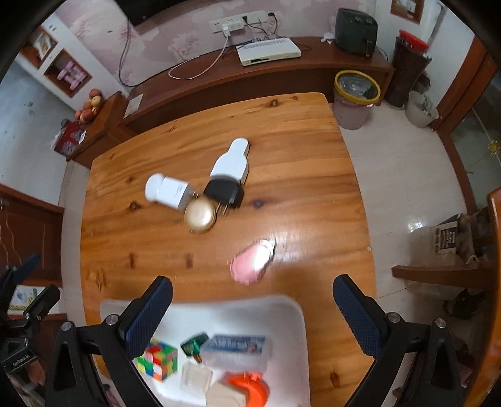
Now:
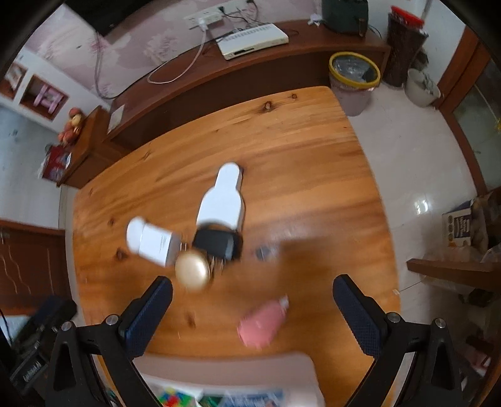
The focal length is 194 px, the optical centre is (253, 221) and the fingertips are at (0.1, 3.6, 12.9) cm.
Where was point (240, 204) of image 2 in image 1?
[245, 166]
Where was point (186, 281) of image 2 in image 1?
[193, 222]
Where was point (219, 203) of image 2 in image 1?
[230, 162]
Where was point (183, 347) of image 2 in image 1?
[177, 289]
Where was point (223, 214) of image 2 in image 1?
[231, 171]
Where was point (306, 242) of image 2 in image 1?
[293, 197]
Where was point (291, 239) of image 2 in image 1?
[282, 194]
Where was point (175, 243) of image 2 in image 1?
[188, 192]
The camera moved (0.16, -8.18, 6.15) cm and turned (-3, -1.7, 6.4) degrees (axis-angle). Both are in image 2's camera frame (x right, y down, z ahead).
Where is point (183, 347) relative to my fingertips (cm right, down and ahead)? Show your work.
Same point in image 1: (177, 289)
Lens distortion: too large to triangulate
Depth by eye ≈ 23.6 cm
Right of the camera ≈ -10.8 cm
Down from the camera ≈ 19.4 cm
Offset = (right, down, depth) - fingertips = (-10.8, 19.4, 23.6) - (0.1, 3.6, 12.9) = (-10.9, 15.8, 10.7) cm
Between the fingers? no
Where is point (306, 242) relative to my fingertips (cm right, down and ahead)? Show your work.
Same point in image 1: (293, 197)
Lens distortion: small
Corrected for the turn = (293, 197) rotated by (3, 1.7, -6.4) degrees = (296, 182)
Disparity in y = 182 - 242 = -60 px
Pixels from centre = 182 - 221 = -39 px
Depth = (focal length * move down - pixels from centre * move ahead) / disparity = (194 * (-8.18) - (-39) * 6.15) / (-60) = (-1586.92 - (-239.85)) / (-60) = -1347.07 / (-60) = 22.5 cm
Right of the camera ≈ 6.3 cm
Down from the camera ≈ 2.5 cm
Offset = (right, down, depth) - fingertips = (6.3, 2.5, 22.5) - (0.1, 3.6, 12.9) = (6.2, -1.1, 9.6) cm
Between the fingers? no
